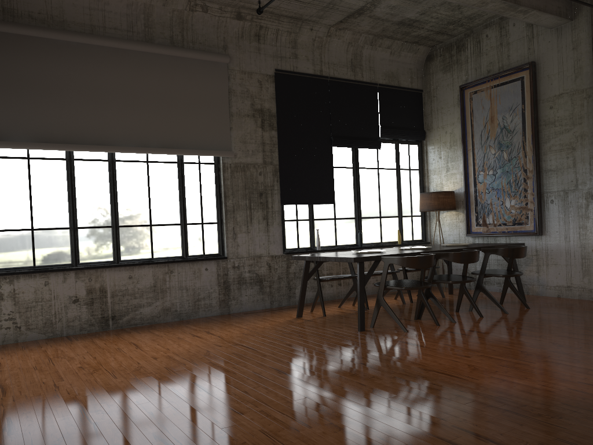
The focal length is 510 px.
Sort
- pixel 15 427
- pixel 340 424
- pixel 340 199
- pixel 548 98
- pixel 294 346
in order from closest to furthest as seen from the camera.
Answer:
pixel 340 424 → pixel 15 427 → pixel 294 346 → pixel 548 98 → pixel 340 199

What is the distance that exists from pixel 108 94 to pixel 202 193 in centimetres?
215

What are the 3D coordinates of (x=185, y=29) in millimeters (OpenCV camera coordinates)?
(-1869, -3516, 8607)

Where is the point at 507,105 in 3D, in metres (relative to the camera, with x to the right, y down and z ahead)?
(3.97, -2.51, 9.68)

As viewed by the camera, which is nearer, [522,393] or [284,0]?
[522,393]

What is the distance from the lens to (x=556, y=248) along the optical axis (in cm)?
904

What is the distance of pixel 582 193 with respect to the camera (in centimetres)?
861

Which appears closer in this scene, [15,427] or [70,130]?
[15,427]

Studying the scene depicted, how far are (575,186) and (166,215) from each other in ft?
22.7

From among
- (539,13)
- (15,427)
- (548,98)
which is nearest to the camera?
(15,427)

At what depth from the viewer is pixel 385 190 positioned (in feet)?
36.2

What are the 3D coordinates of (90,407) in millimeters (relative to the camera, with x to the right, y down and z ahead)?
(-1719, 1407, 4287)

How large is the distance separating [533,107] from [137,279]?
7446 mm

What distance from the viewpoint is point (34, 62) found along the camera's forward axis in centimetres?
738

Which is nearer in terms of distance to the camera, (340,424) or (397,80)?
(340,424)

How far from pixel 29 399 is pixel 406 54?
973 cm

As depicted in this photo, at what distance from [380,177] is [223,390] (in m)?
7.32

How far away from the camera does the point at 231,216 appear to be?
902 cm

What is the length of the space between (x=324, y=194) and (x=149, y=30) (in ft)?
13.9

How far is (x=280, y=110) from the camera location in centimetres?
958

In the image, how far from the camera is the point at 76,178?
25.6 ft

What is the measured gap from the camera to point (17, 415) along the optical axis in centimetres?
419

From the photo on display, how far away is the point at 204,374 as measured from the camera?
16.9 feet
